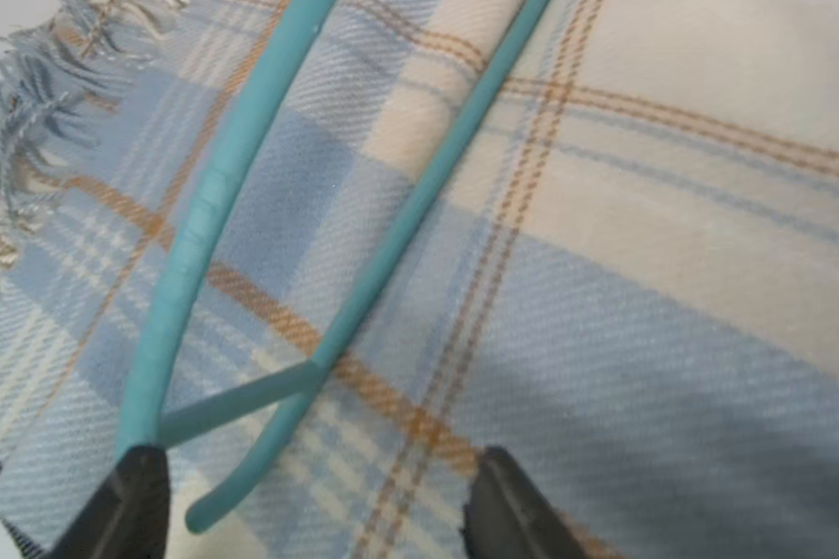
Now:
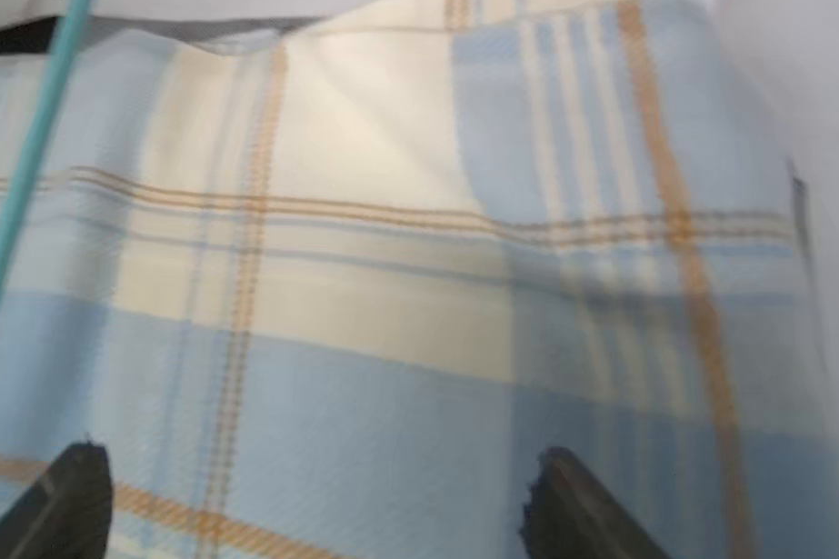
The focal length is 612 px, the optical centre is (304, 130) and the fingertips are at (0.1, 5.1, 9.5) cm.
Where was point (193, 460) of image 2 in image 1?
[419, 349]
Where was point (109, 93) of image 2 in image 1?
out of view
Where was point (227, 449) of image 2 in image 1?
[464, 352]
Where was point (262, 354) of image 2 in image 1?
[529, 259]
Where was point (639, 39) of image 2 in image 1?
out of view
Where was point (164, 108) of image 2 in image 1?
out of view
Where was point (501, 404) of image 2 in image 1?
out of view
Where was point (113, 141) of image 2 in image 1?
out of view
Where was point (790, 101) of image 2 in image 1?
out of view
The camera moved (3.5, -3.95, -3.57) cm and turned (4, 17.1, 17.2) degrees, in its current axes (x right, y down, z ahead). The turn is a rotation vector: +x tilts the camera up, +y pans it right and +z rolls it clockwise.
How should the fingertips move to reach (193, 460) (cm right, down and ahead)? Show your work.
In image 1: (419, 349)
Lens distortion: small
With the camera's turn undone = (419, 349) rotated by (-4, -17.1, -17.2) degrees = (304, 374)
Disparity in x = 304 - 193 = 111 px
Pixels from centre = 304 - 304 = 0 px
Depth = (focal length * move right - pixels from centre * move ahead) / disparity = (612 * 3.5 - 0 * (-3.57)) / 111 = (2142 - 0) / 111 = 2142 / 111 = 19.3 cm
Right of the camera ≈ -3.5 cm
Down from the camera ≈ 9.7 cm
Offset = (right, down, depth) - fingertips = (-3.5, 9.7, 19.3) - (0.1, 5.1, 9.5) = (-3.6, 4.6, 9.8) cm
Between the fingers? no
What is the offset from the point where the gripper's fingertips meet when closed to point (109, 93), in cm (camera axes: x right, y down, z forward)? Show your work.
In image 1: out of view, so can't triangulate
Depth by eye ≈ 28.2 cm
Right of the camera = (x - centre x) * depth / focal length = (109 - 304) * 28.2 / 612 = -9.0 cm
Down from the camera = (y - centre y) * depth / focal length = (93 - 130) * 28.2 / 612 = -1.7 cm
Offset = (right, down, depth) - fingertips = (-9.0, -1.7, 28.2) - (0.1, 5.1, 9.5) = (-9.1, -6.8, 18.7) cm
Between the fingers? no
